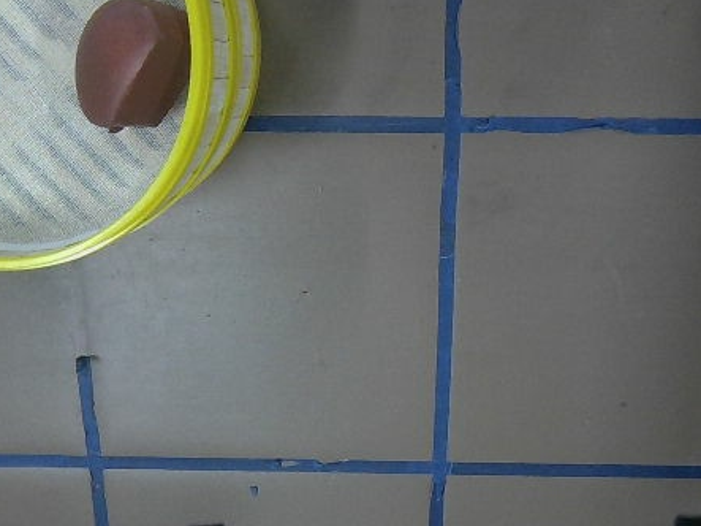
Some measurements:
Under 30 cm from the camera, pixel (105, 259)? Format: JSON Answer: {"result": false}
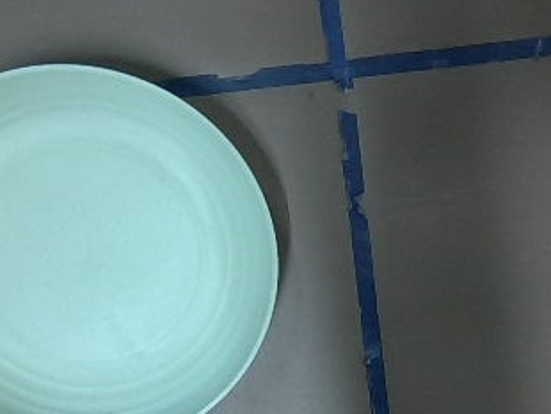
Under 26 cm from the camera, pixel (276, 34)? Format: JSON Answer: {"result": false}
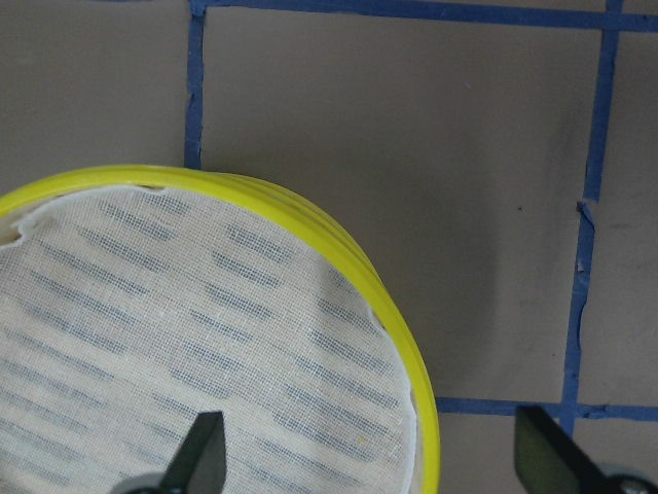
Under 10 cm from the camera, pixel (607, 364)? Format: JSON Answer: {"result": false}
